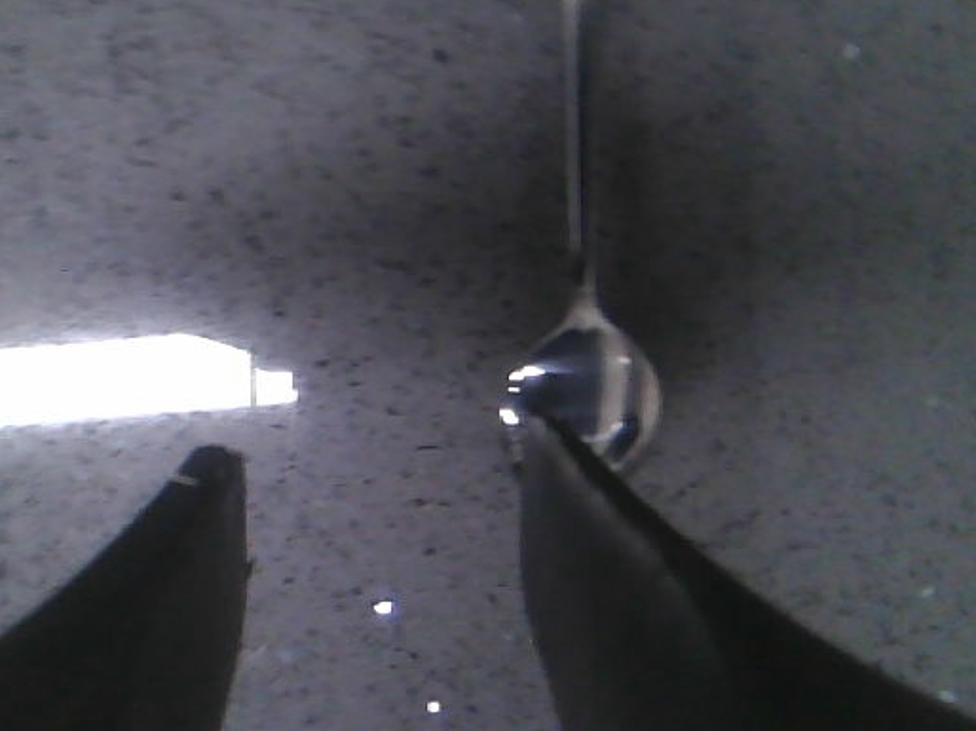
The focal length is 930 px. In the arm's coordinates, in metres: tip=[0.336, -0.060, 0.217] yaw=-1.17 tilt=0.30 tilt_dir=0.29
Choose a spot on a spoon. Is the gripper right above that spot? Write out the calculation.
Spoon: pixel (589, 380)
Where the gripper would land: (374, 365)
Gap right in the image ≈ 0.051 m
Gap up in the image ≈ -0.005 m
Image right, in the arm's axes = (cos(yaw), sin(yaw)) = (cos(-1.17), sin(-1.17)) = (0.390, -0.921)
Image up, in the arm's axes = (-sin(yaw), cos(yaw)) = (0.921, 0.390)
Move = gap right * image right + gap up * image up = 0.051 * (0.390, -0.921) + (-0.005) * (0.921, 0.390) = (0.015, -0.049) m
Goal = tip + move = (0.336, -0.060) + (0.015, -0.049) = (0.351, -0.109) m
Distance to move = sqrt(0.015^2 + (-0.049)^2) = 0.051 m
Lined up (within 0.02 m)? 0.051 >= 0.02, so no
